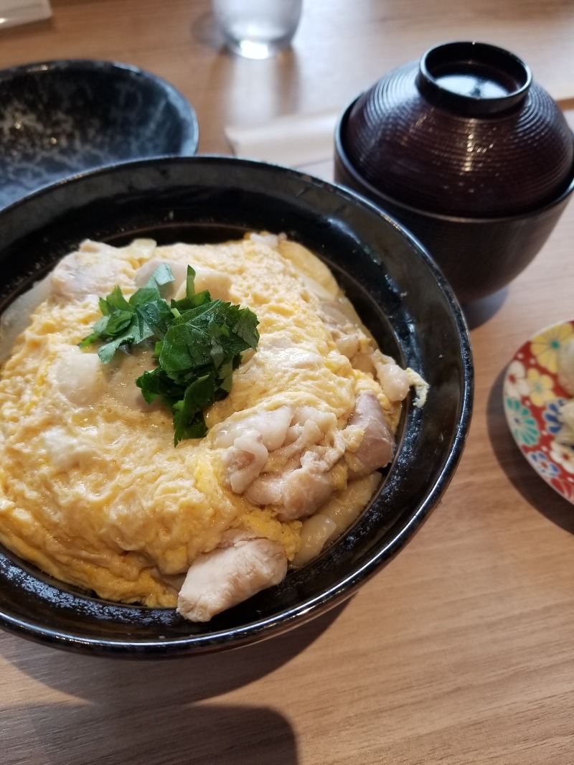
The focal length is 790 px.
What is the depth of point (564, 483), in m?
0.328
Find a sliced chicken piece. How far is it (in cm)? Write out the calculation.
Location: (230, 577)
Endpoints: (178, 606), (283, 547)
Apparent span = sqrt((283 - 178)^2 + (606 - 547)^2) = 120 px
True span ≈ 3.9 cm
Distance from the camera = focal length * true span / apparent span = 790 * 3.9 / 120 = 25.7 cm
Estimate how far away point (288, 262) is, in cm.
33.8
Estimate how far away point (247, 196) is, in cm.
34.5
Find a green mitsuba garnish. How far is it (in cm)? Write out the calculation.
Location: (178, 345)
Endpoints: (113, 290), (229, 390)
Apparent span = sqrt((229 - 113)^2 + (390 - 290)^2) = 153 px
True span ≈ 5.6 cm
Distance from the camera = focal length * true span / apparent span = 790 * 5.6 / 153 = 28.9 cm
